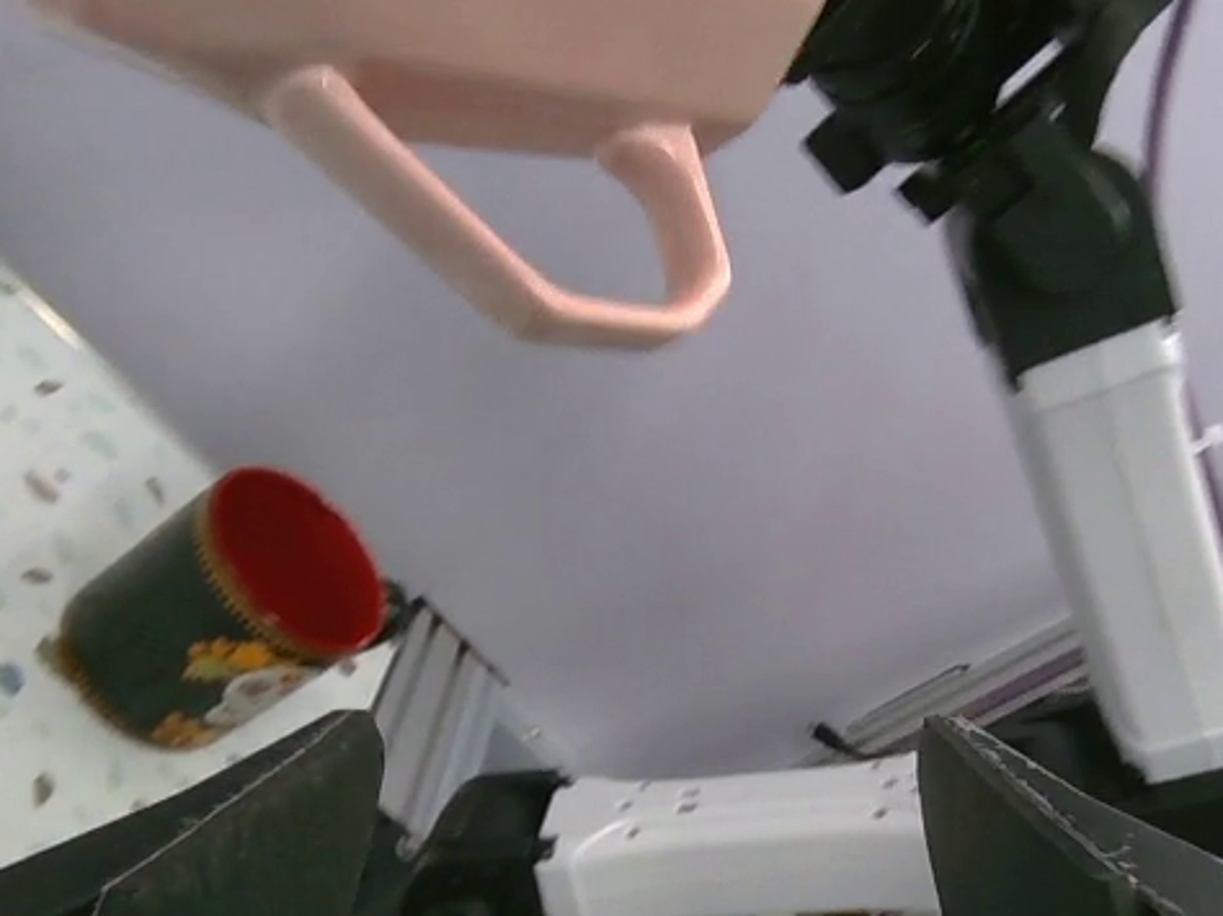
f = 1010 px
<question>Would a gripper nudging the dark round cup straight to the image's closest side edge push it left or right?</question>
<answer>left</answer>
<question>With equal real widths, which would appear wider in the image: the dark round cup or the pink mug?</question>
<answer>the pink mug</answer>
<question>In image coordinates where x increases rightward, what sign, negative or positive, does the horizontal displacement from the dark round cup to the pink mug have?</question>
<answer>positive</answer>
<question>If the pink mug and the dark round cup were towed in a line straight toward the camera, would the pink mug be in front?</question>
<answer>yes</answer>
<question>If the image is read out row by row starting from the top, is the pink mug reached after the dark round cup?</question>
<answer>no</answer>
